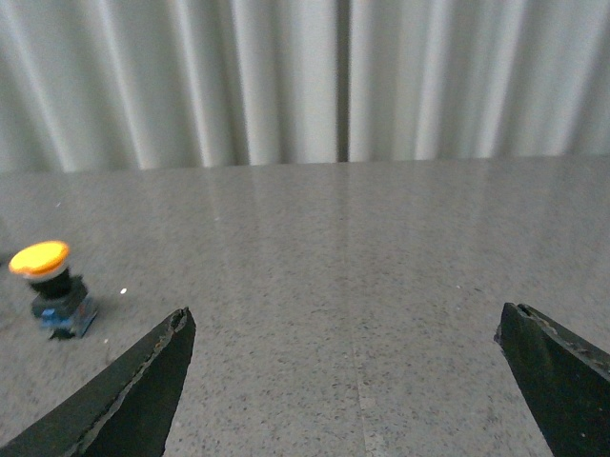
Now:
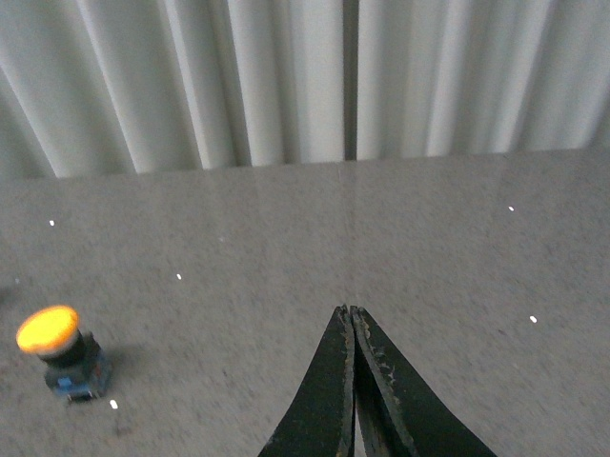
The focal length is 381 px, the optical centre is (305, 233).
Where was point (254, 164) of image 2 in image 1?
[253, 163]
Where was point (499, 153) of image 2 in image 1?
[483, 158]
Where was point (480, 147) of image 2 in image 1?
[465, 152]
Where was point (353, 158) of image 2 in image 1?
[345, 160]
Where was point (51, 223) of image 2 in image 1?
[58, 205]
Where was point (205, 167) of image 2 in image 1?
[206, 165]
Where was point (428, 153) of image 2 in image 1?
[416, 157]
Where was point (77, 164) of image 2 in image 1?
[86, 160]
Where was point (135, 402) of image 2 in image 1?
[125, 339]
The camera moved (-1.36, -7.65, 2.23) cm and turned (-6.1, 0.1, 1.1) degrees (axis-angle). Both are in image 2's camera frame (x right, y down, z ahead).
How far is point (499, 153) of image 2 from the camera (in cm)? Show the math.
Match in image 1: (483, 158)
Lens distortion: small
Corrected for the turn = (483, 158) rotated by (6.1, -0.1, -1.1) degrees = (485, 111)
Parallax in y = 111 - 153 = -42 px
Pixels from centre = 111 - 233 = -122 px
Depth = (focal length × move down - pixels from centre × move ahead) / parallax = (381 × (-7.65) - (-122) × 2.23) / (-42) = (-2914.65 - (-272.06)) / (-42) = -2642.59 / (-42) = 62.9 cm
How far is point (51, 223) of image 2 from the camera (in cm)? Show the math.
Match in image 1: (58, 205)
Lens distortion: small
Corrected for the turn = (58, 205) rotated by (6.1, -0.1, -1.1) degrees = (53, 169)
Parallax in y = 169 - 223 = -54 px
Pixels from centre = 169 - 233 = -64 px
Depth = (focal length × move down - pixels from centre × move ahead) / parallax = (381 × (-7.65) - (-64) × 2.23) / (-54) = (-2914.65 - (-142.72)) / (-54) = -2771.93 / (-54) = 51.3 cm
